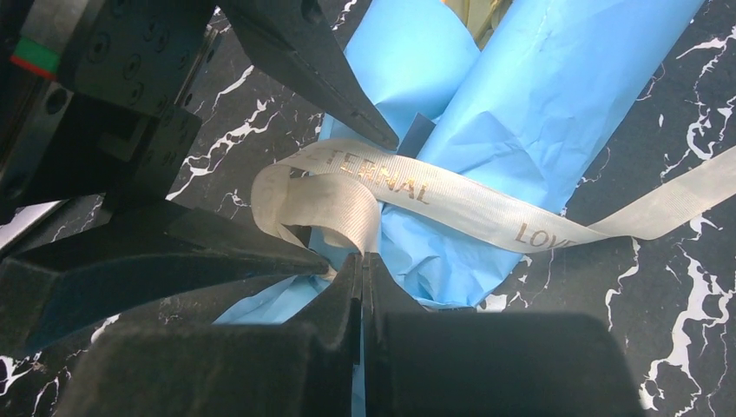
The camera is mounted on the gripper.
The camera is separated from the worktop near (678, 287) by 210 mm.
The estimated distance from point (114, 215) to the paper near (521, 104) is 166 mm.
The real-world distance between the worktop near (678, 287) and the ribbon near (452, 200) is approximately 149 mm.
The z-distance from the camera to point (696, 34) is 272 mm.
